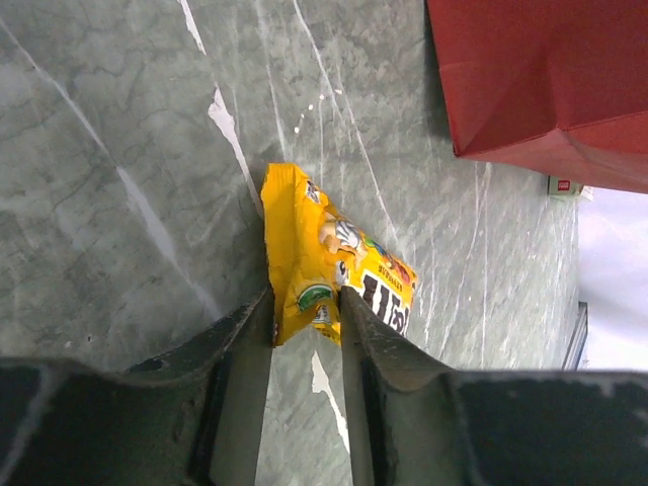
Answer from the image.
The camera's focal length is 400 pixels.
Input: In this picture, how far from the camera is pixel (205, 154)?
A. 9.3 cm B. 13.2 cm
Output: B
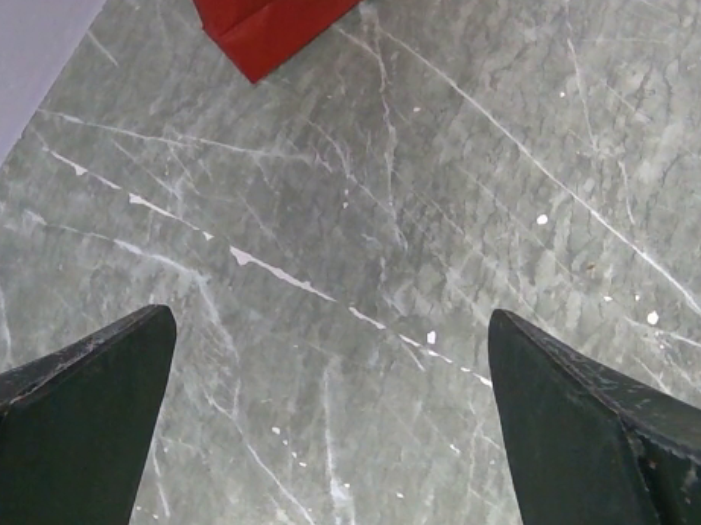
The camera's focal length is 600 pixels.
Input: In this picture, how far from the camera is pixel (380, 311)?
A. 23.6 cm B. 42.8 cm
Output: B
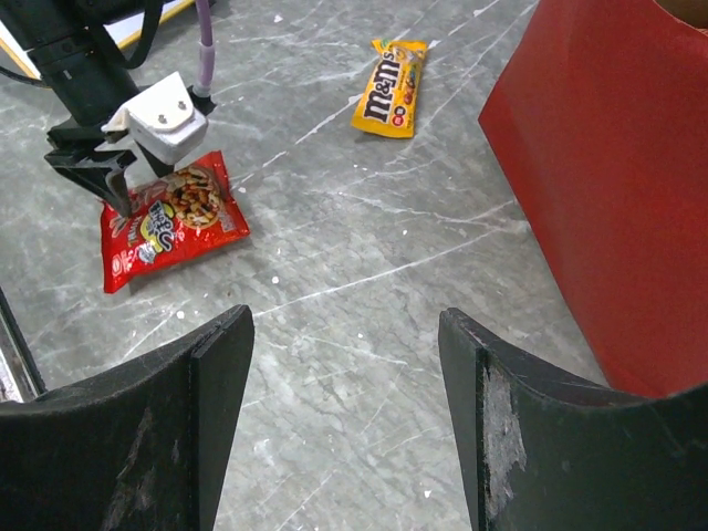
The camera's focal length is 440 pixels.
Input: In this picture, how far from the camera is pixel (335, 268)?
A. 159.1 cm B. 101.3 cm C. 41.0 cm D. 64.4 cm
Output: C
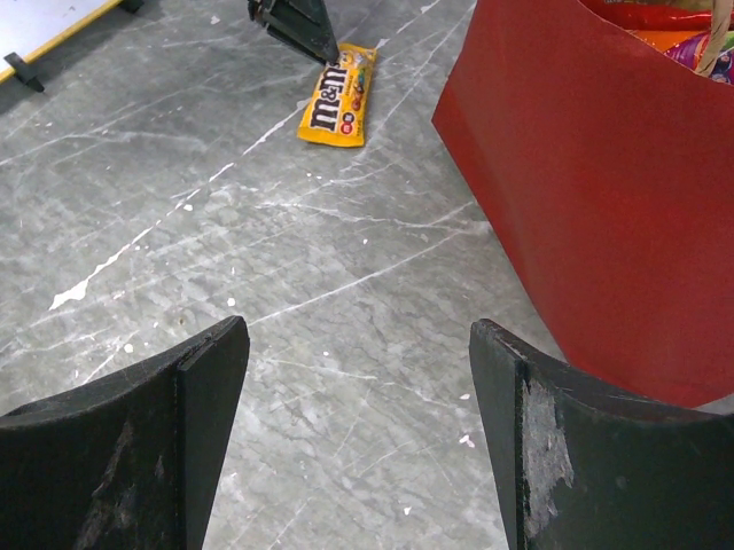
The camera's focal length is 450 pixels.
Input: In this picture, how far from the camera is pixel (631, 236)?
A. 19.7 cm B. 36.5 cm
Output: A
